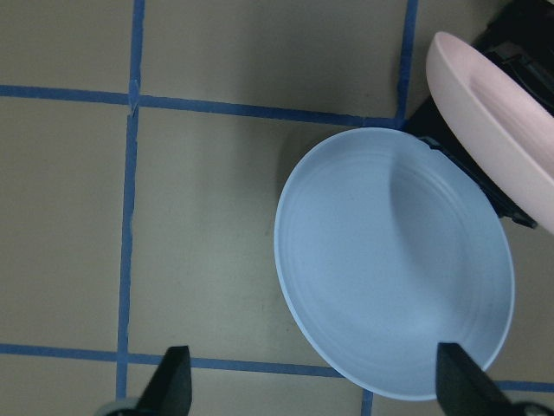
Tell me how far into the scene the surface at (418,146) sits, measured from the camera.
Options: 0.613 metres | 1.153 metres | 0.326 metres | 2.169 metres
0.326 metres

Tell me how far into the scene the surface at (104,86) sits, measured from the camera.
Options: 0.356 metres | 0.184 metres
0.356 metres

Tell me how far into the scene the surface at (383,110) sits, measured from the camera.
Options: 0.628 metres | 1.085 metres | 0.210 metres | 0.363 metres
0.363 metres

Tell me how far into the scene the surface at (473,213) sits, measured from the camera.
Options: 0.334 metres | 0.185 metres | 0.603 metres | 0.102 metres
0.334 metres

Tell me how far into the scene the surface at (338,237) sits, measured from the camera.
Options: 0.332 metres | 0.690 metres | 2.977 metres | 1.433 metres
0.332 metres

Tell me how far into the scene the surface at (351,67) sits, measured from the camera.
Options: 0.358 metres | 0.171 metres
0.358 metres

